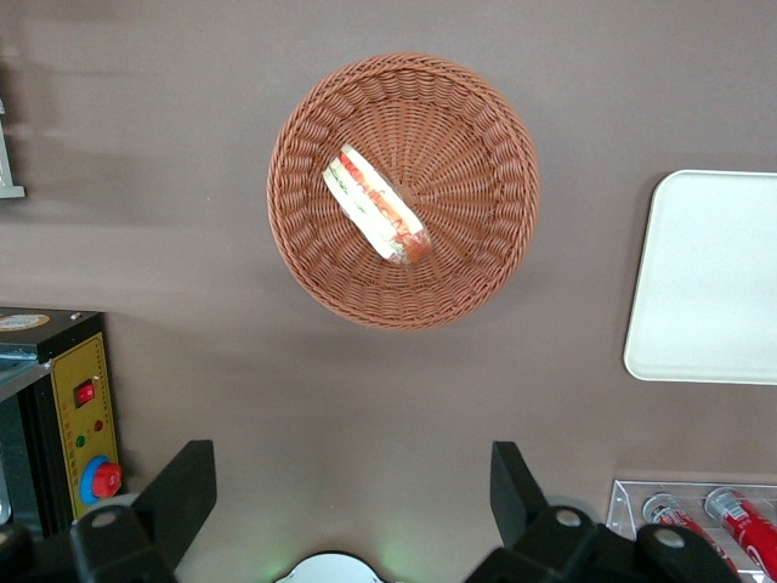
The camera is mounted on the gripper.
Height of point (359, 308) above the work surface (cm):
4.5
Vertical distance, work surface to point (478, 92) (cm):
5.8
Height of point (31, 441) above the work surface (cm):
14.0
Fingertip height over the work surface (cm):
42.6
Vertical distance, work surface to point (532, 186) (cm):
5.7
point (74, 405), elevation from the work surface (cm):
8.4
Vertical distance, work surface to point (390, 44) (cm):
0.0
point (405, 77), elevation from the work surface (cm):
4.3
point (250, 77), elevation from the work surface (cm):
0.0
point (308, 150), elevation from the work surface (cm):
2.6
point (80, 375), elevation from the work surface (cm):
6.7
